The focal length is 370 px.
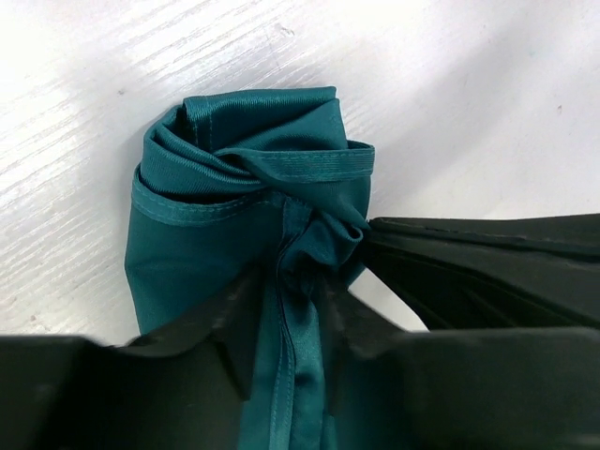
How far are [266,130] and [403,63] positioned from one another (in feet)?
0.25

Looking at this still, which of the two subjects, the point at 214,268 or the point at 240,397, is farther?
the point at 214,268

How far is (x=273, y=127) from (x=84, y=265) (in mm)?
82

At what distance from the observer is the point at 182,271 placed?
125 millimetres

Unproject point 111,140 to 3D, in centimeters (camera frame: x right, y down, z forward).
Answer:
(-6.3, -2.9, 11.9)

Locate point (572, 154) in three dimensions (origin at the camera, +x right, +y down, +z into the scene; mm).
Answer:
(175, -49, 235)

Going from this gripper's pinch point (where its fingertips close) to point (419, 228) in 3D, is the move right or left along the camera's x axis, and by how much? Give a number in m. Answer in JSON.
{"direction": "right", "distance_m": 0.040}

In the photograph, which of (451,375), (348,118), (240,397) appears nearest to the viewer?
(451,375)

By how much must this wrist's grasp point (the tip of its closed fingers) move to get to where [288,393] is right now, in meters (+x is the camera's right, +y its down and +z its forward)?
(0.000, 0.051, 0.001)

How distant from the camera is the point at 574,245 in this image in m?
0.08

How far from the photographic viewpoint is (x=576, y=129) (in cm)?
22.8

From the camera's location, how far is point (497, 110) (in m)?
0.19

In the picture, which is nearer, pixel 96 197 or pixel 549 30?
pixel 96 197

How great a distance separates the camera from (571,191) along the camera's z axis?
0.817ft

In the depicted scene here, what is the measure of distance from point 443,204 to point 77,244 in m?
0.17

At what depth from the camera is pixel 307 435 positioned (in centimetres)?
16.1

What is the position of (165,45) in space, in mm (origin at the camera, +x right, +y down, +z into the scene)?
(-44, -59, 117)

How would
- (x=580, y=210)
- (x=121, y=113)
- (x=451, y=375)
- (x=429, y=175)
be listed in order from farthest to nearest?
1. (x=580, y=210)
2. (x=429, y=175)
3. (x=121, y=113)
4. (x=451, y=375)

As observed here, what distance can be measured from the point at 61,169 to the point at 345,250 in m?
0.09

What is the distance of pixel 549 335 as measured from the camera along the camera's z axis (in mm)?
34

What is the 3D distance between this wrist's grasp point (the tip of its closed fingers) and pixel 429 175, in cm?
9.0

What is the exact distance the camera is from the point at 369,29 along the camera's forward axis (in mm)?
146

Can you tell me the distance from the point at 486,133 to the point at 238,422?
18.2 centimetres

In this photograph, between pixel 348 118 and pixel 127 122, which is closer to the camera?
pixel 127 122

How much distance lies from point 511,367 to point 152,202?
3.97 inches

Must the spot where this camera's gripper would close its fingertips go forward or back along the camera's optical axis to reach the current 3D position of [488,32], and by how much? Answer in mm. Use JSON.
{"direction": "forward", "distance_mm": 23}

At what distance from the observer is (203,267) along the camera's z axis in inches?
4.99
